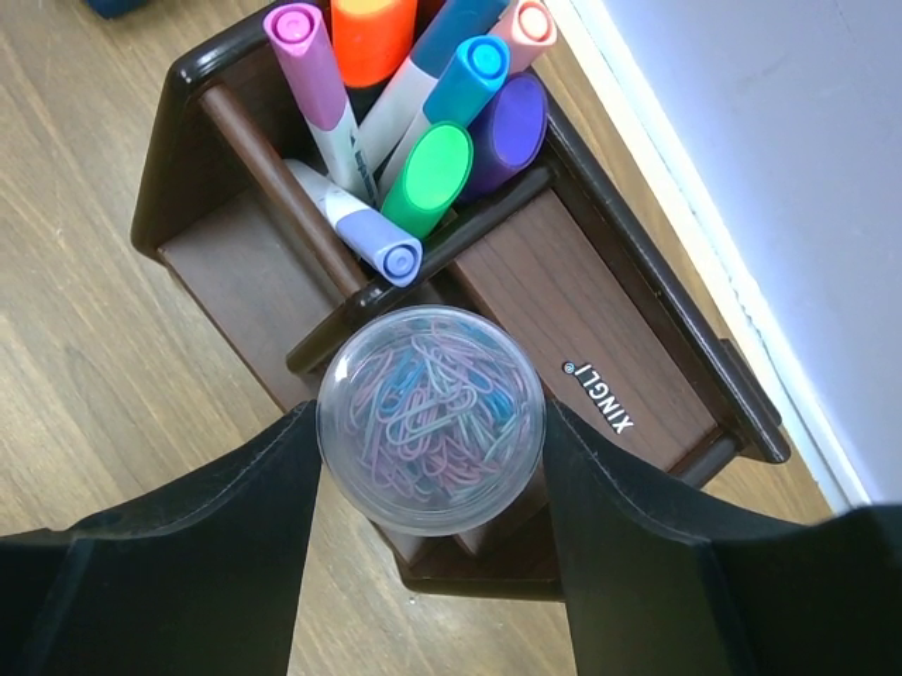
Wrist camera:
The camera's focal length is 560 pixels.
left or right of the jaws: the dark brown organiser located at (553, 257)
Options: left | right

right

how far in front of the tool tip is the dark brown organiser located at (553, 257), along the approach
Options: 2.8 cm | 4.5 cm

4.5 cm

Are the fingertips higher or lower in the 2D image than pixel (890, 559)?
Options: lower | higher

higher

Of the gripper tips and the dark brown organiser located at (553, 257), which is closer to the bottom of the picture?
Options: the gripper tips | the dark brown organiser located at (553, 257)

the gripper tips

